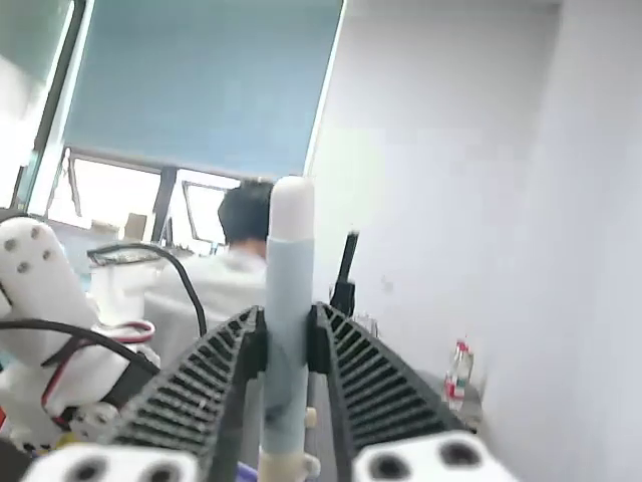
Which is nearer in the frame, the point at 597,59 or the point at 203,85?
the point at 597,59

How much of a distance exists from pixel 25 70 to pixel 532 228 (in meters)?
2.66

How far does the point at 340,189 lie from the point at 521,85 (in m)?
0.86

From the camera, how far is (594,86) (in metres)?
1.59

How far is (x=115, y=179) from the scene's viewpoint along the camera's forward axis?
241.4 cm

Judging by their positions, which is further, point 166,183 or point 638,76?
point 166,183

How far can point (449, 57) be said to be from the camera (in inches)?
78.55

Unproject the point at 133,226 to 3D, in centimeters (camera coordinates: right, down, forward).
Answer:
(-93.1, -5.3, 233.9)

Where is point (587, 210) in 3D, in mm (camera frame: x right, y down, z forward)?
(891, -87, 1497)

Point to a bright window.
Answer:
(110, 201)

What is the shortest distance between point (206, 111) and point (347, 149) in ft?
2.59

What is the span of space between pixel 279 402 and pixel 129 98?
2.67m

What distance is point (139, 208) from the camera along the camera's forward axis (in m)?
2.35

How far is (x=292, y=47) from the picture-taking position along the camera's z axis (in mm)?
2240

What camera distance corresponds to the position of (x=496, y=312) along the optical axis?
1.79 metres

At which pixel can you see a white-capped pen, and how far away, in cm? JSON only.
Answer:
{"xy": [289, 251], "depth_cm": 12.1}

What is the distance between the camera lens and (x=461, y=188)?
1.92 m

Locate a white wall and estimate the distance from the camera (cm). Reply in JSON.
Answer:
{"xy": [451, 151], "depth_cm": 194.6}

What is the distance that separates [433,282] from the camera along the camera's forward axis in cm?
190.5

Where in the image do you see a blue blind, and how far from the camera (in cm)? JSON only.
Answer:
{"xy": [201, 80], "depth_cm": 236.6}
